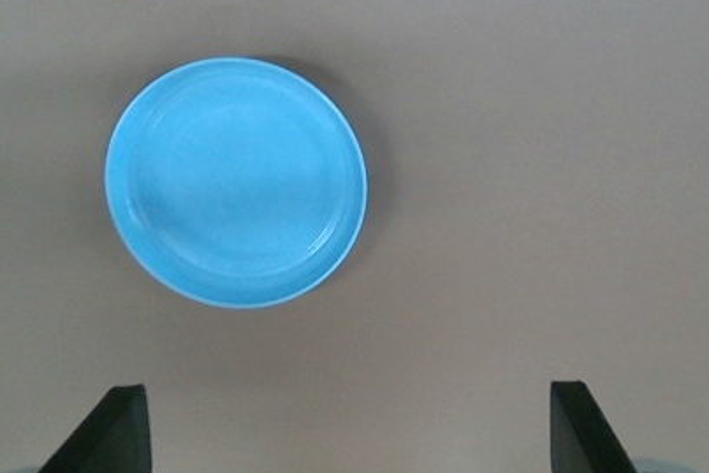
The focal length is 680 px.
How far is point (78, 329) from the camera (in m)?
0.570
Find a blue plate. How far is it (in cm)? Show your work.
Position in the image: (236, 174)
Endpoints: (106, 182), (366, 182)
Size in the image = 366 - 106 = 260 px
Real size ≈ 19.7 cm
Depth = focal length × real size / size in the image = 680 × 19.7 / 260 = 51.5 cm
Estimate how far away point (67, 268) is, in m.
0.557
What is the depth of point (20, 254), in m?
0.554
